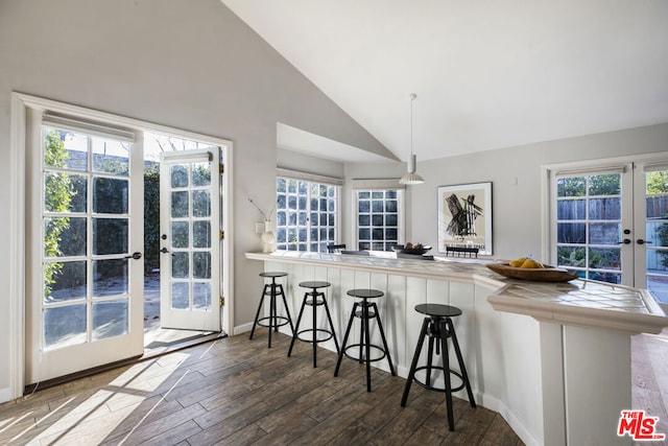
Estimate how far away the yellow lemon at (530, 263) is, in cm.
173.3
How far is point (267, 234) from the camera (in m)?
3.56
